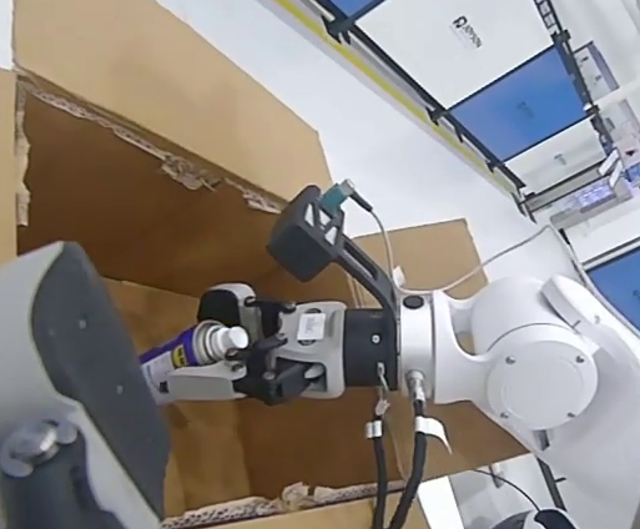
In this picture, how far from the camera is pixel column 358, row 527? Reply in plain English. Along the camera's viewing axis, pixel column 358, row 527 is 37.0 cm out.
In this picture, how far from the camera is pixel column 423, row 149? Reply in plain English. Along the camera's viewing axis, pixel column 423, row 149 is 377.8 cm out.
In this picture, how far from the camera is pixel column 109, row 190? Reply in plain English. Along the camera's viewing axis, pixel column 109, row 190 is 41.8 cm out.
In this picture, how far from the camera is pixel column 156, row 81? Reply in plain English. Along the camera's viewing axis, pixel column 156, row 81 is 40.9 cm out.
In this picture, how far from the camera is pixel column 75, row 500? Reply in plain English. Along the camera's viewing axis, pixel column 75, row 500 is 7.6 cm out.
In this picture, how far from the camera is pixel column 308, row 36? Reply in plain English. Along the camera's viewing axis, pixel column 308, row 36 is 291.9 cm out.
